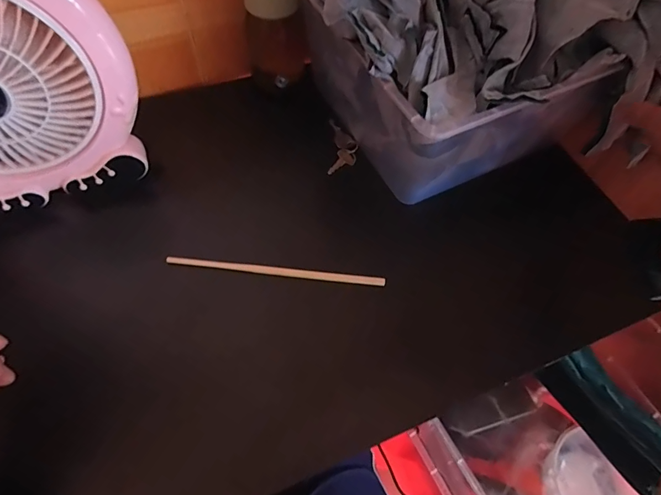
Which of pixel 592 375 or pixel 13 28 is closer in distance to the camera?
pixel 13 28

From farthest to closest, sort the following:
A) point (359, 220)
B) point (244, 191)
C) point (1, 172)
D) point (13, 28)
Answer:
point (359, 220)
point (244, 191)
point (1, 172)
point (13, 28)

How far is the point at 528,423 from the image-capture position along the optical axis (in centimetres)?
54.1

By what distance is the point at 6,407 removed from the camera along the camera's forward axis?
0.410m

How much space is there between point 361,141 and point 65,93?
0.316 metres

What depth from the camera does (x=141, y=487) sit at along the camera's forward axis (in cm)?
38.5

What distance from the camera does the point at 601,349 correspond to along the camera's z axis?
22.13 inches

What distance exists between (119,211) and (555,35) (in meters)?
0.485

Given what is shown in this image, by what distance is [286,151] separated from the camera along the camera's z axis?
564 mm

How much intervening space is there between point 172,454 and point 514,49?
0.510 metres

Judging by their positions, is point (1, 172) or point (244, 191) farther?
point (244, 191)

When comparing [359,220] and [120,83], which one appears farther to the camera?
[359,220]

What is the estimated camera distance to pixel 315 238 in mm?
633

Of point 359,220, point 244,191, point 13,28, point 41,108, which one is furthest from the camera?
point 359,220

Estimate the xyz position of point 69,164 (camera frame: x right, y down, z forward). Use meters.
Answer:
(-0.279, -0.089, 0.419)

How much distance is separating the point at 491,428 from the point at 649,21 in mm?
489

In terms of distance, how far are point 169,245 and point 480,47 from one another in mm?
416

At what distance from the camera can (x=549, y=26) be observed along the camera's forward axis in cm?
34.6

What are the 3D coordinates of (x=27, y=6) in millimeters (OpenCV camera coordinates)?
(-241, -191, 311)

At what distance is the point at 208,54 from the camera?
0.531m

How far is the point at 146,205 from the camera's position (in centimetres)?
46.7

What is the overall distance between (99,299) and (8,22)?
0.285 m

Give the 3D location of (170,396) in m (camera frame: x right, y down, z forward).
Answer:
(-0.176, 0.164, 0.432)
